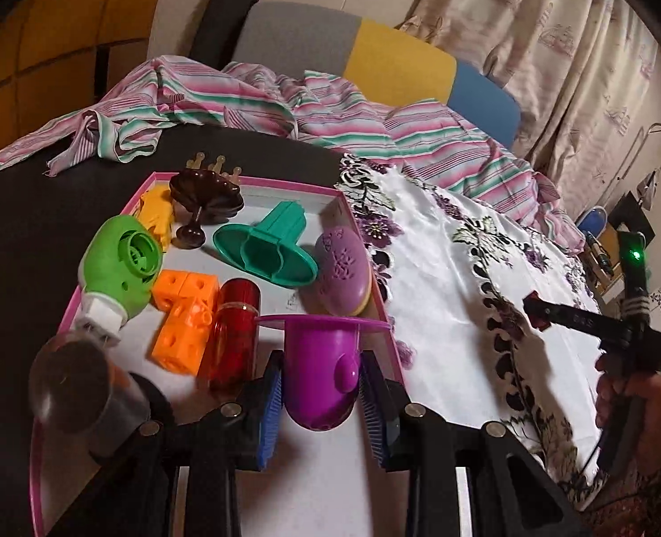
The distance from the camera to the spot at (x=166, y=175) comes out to 8.4 in.
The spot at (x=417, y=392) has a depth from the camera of 6.5 in.
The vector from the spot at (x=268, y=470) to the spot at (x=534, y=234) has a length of 29.4 in.
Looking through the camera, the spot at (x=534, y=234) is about 22.2 in away.
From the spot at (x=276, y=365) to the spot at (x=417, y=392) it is 4.4 in.
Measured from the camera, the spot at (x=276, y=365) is 4.0 in away.
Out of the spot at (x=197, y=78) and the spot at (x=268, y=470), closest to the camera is the spot at (x=268, y=470).
